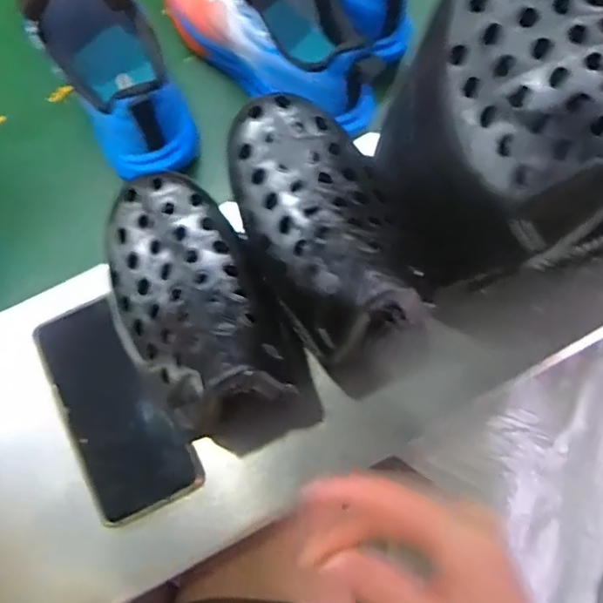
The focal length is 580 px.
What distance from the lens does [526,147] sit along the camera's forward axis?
0.876ft

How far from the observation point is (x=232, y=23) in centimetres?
47.4

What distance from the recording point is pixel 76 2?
0.528 meters

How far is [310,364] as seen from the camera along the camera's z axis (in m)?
0.440

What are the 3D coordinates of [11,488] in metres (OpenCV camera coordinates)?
(-0.257, 0.166, 0.518)

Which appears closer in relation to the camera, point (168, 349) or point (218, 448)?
point (168, 349)

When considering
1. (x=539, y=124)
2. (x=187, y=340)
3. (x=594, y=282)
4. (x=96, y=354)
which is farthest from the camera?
(x=594, y=282)

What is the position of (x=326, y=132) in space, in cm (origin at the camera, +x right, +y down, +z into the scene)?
(1.4, -9.4, 32.2)

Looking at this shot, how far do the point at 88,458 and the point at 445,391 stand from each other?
27.5 centimetres

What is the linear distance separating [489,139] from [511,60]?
0.124 ft

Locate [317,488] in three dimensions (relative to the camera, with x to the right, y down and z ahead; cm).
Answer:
(0.8, 8.8, 27.5)

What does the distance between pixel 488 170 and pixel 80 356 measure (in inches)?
12.25

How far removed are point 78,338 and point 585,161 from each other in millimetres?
349

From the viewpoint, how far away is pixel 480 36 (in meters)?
0.279

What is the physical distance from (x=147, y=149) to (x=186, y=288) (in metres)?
0.201

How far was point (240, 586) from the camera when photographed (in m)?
0.554

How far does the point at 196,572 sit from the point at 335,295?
1.392 ft

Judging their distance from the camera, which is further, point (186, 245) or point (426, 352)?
point (426, 352)

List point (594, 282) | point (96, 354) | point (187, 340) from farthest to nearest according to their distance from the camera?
point (594, 282)
point (96, 354)
point (187, 340)

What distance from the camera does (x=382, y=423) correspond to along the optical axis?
0.445 metres

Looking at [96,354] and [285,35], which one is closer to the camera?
[96,354]

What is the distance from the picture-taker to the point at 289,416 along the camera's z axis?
438mm

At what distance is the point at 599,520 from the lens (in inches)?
29.32
